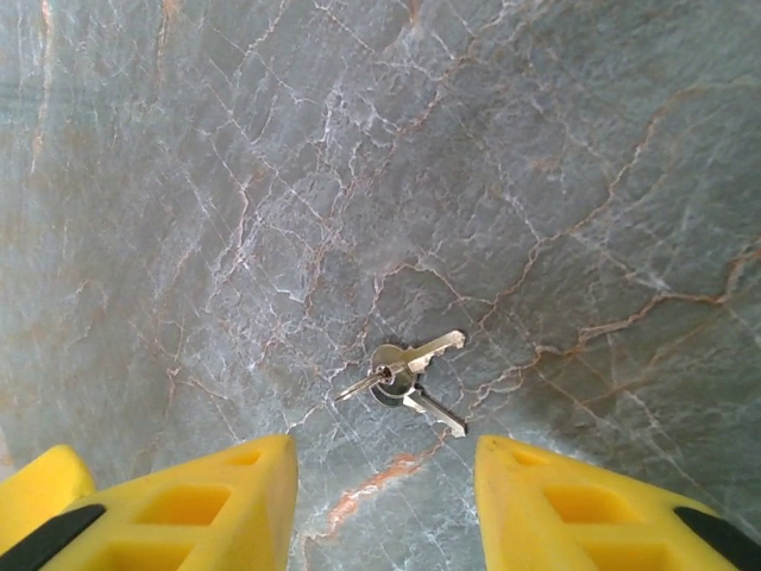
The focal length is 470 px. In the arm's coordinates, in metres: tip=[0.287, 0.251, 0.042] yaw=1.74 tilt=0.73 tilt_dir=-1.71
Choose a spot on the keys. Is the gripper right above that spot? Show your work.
Keys: at (406, 375)
Going straight down, the gripper lands at: (457, 406)
Offset right in the picture ≈ -0.016 m
Offset up in the picture ≈ 0.004 m
Picture right, in the arm's axes = (cos(yaw), sin(yaw)) = (cos(1.74), sin(1.74)) = (-0.168, 0.986)
Picture up, in the arm's axes = (-sin(yaw), cos(yaw)) = (-0.986, -0.168)
Move = offset right × picture right + offset up × picture up = -0.016 × (-0.168, 0.986) + 0.004 × (-0.986, -0.168) = (-0.001, -0.016) m
Target = tip + move = (0.287, 0.251) + (-0.001, -0.016) = (0.286, 0.235) m
Distance to move = √((-0.001)² + (-0.016)²) = 0.016 m
Lined up (within 0.02 m)? 0.016 < 0.02, so yes
